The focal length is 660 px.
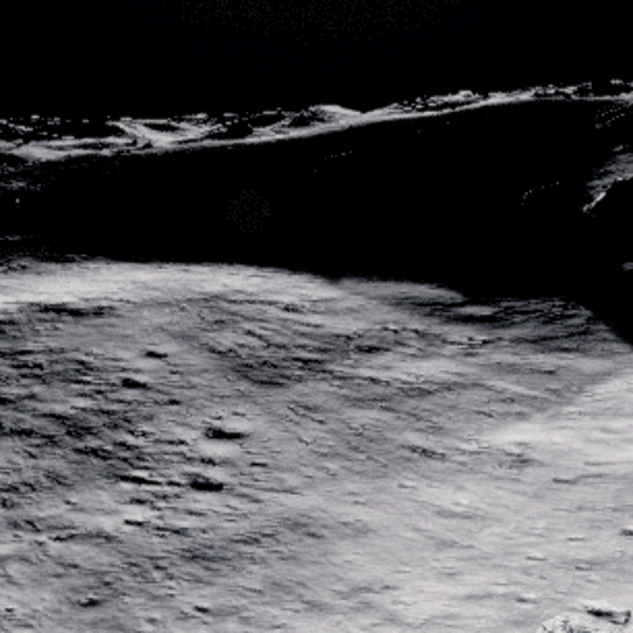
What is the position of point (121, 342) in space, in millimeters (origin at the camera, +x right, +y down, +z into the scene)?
(-8984, 1243, 29150)

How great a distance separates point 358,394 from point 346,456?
180 inches

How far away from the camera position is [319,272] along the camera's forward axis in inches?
1666

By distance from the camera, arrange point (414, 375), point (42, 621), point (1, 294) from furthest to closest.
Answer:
point (1, 294), point (414, 375), point (42, 621)

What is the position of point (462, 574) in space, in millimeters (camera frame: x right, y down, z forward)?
(3030, 5563, 14459)

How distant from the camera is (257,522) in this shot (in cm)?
1674

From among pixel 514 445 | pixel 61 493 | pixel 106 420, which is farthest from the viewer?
pixel 106 420

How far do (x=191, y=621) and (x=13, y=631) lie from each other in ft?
11.9

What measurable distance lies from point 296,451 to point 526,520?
22.4ft

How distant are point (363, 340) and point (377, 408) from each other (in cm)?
706

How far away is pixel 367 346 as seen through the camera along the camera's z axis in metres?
29.5

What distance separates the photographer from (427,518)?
1701 centimetres

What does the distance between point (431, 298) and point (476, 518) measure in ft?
66.2

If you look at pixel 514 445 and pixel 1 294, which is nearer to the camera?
pixel 514 445

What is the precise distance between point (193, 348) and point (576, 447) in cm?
1551

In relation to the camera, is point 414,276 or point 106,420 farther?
point 414,276

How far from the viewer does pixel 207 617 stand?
13123 millimetres

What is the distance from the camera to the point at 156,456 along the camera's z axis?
65.6 feet

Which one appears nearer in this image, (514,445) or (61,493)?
(61,493)

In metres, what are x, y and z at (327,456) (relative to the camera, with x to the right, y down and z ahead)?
(0.24, 4.32, 20.23)

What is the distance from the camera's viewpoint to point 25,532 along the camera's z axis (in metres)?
16.0

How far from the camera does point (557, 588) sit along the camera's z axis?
1355 cm

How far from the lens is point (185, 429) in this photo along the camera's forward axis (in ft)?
71.2
